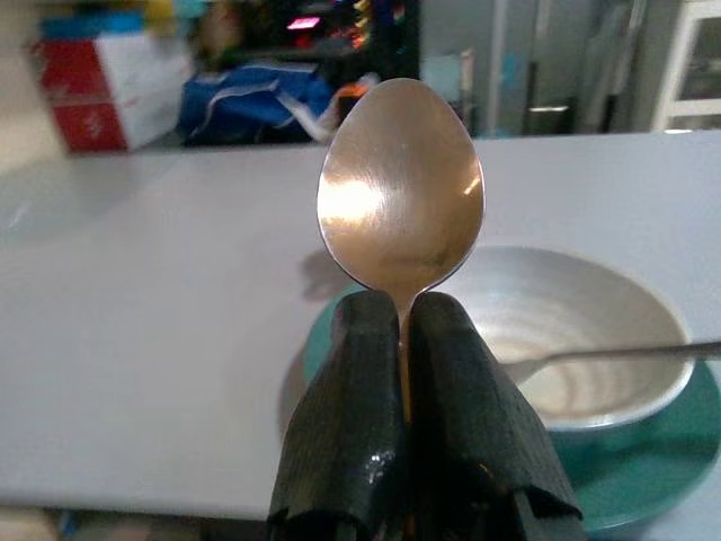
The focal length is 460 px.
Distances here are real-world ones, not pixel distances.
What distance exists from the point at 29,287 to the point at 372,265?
1.500 ft

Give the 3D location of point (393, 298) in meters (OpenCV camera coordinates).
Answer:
(0.008, 0.007, 0.118)

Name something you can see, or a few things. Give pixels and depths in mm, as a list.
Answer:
- metal spoon (399, 186): 124 mm

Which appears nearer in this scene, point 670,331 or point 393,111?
point 393,111

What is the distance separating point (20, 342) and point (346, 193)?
0.37 meters

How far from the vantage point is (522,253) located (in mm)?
300

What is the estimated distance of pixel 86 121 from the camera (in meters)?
0.87

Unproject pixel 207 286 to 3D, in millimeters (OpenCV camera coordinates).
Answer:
(-140, 14, 411)

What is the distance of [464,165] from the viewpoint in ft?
0.41

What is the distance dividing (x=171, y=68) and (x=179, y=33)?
79mm

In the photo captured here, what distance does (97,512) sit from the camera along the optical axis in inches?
9.39

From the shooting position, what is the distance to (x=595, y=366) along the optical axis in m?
0.25

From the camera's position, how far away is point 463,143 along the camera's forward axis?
12.6cm

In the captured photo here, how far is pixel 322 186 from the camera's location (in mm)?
127

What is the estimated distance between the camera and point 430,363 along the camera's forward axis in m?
0.07

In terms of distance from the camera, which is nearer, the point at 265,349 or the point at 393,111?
the point at 393,111

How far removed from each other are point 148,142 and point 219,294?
0.70m

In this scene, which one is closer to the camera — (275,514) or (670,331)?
(275,514)
